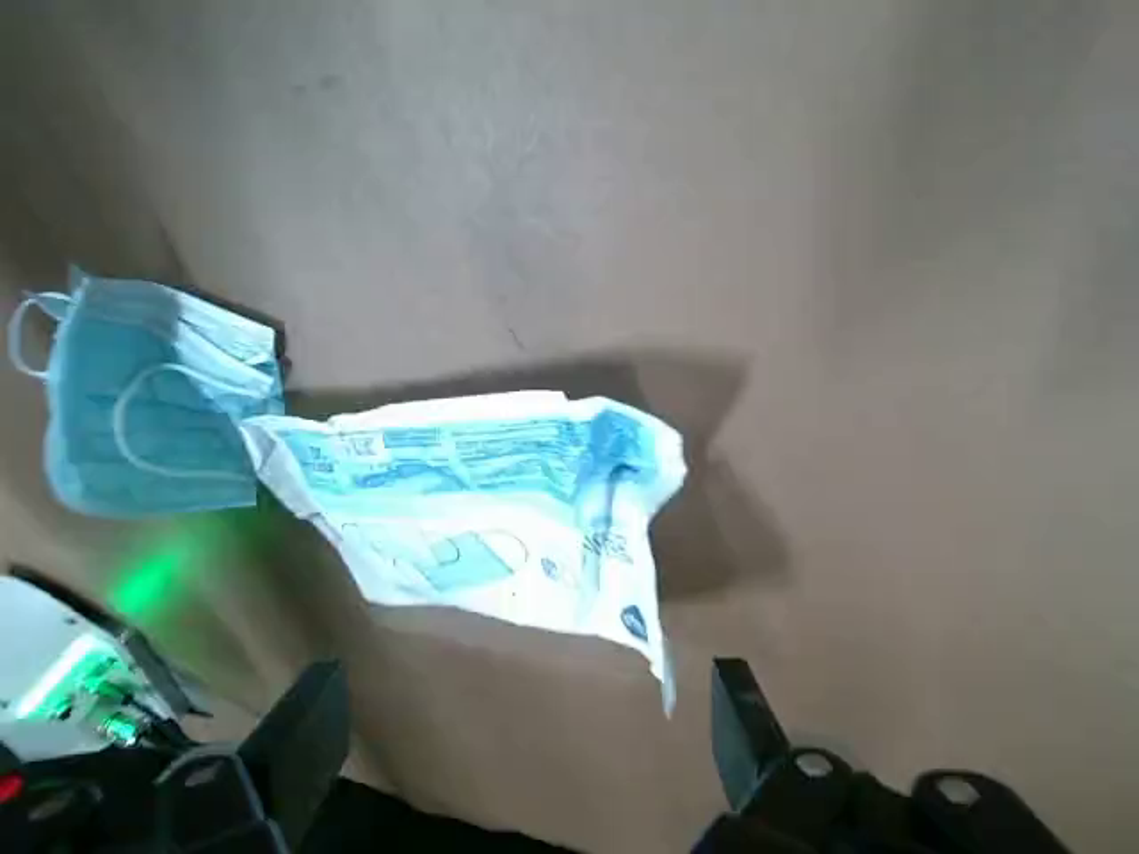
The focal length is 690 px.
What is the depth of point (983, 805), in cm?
8.9
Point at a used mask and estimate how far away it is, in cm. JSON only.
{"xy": [155, 372], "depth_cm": 31.2}
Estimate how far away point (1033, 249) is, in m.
0.179
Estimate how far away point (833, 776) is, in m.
0.095
